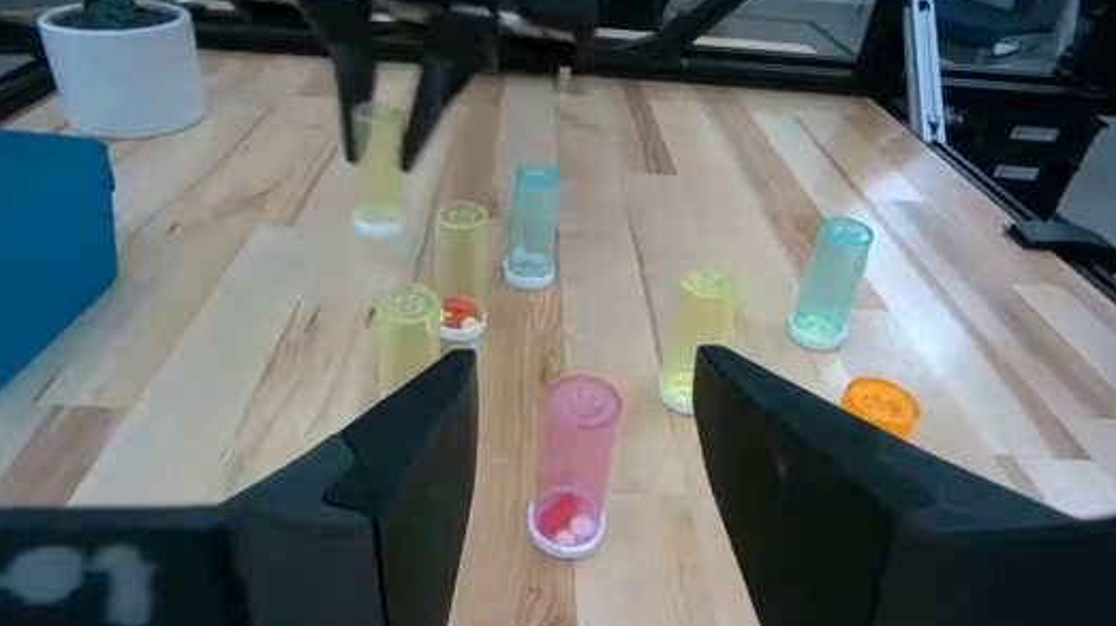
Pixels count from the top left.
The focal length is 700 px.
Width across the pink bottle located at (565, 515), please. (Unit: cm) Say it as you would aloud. Two centimetres
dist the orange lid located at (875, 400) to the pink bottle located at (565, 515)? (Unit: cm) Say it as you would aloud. Eleven centimetres
